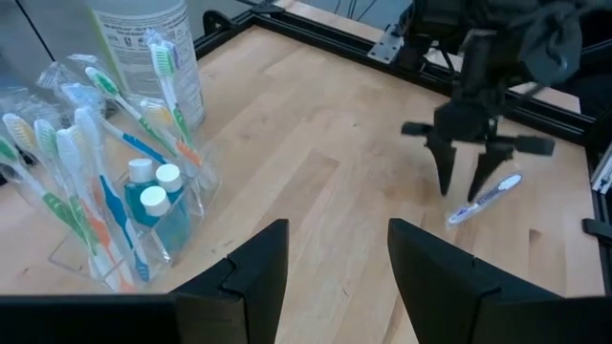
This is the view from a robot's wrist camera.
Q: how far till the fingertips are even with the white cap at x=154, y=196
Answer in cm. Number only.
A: 16.9
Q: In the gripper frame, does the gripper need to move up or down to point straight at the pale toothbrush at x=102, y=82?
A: up
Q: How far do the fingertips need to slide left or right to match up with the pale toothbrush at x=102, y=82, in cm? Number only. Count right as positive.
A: -20.1
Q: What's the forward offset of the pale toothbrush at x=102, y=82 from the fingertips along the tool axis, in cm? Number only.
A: 19.8
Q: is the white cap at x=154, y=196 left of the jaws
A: Yes.
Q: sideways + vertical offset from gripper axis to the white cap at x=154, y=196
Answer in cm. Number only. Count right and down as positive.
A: (-15.6, 6.2)
